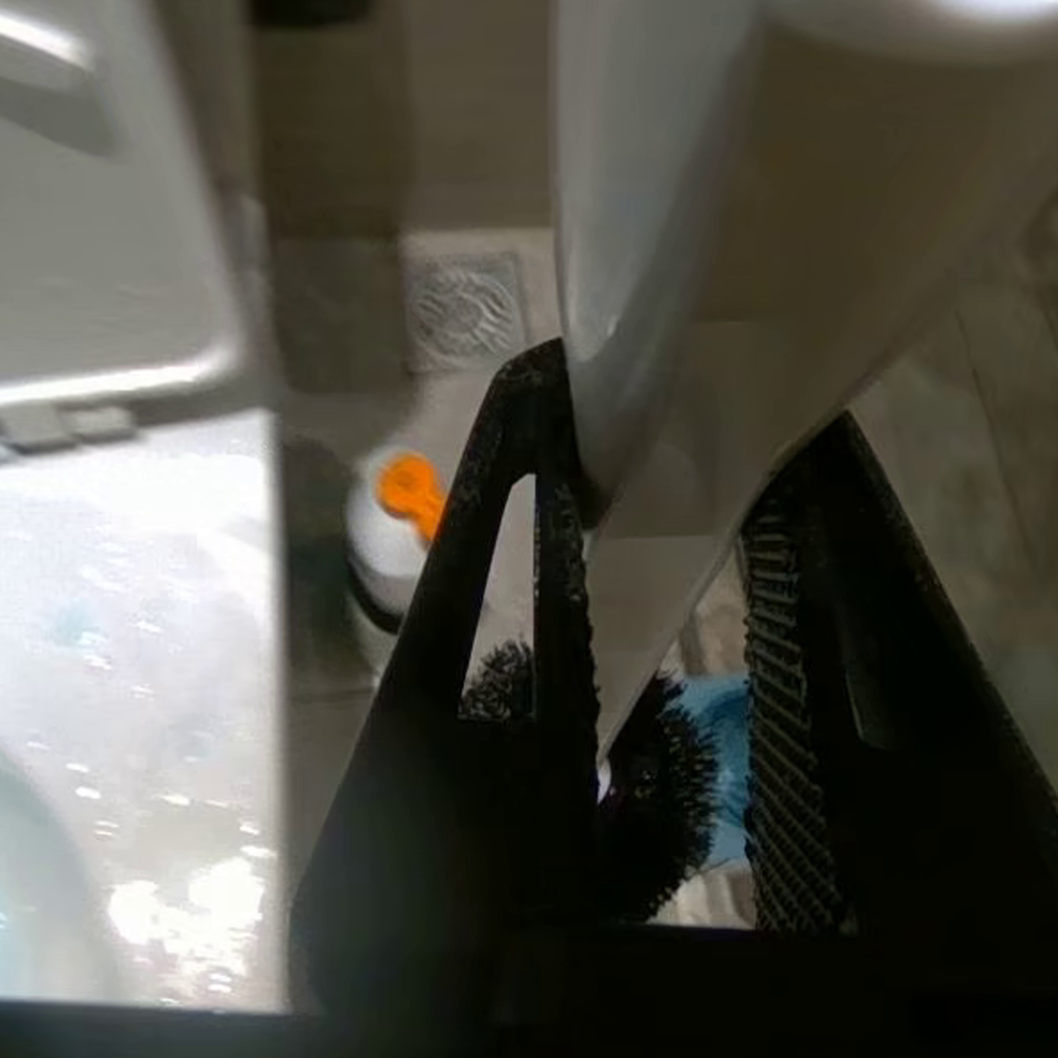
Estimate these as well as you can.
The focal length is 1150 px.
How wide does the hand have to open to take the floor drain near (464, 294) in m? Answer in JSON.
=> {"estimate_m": 0.093}
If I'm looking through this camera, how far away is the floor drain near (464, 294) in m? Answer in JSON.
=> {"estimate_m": 0.936}
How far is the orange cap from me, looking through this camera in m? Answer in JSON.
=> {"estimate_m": 0.585}
